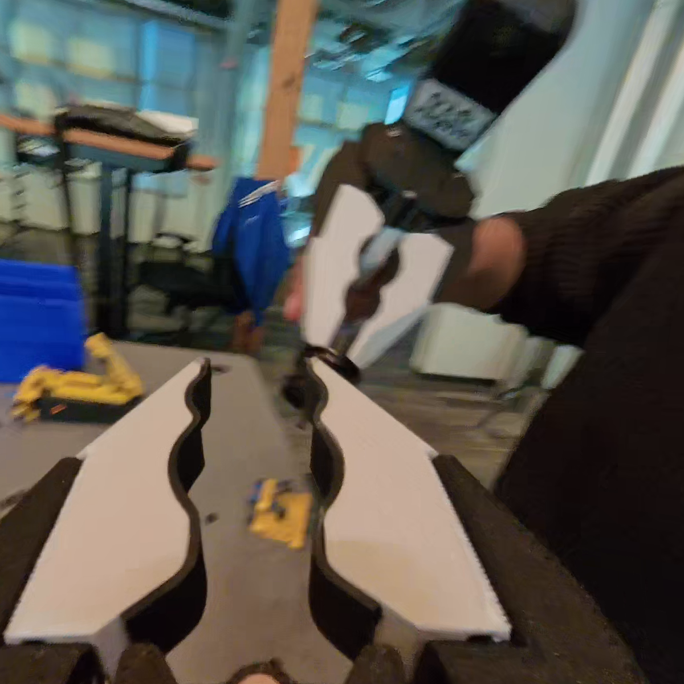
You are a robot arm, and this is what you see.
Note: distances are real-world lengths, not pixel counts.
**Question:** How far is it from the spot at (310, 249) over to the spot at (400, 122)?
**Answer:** 10.9 cm.

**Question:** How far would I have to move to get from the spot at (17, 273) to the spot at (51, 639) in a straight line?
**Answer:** 70.5 cm.

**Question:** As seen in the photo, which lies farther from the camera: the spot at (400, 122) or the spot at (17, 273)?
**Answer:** The spot at (17, 273).

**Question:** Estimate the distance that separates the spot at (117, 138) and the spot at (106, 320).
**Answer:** 68.5 cm.

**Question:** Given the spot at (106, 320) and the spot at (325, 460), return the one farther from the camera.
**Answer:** The spot at (106, 320).

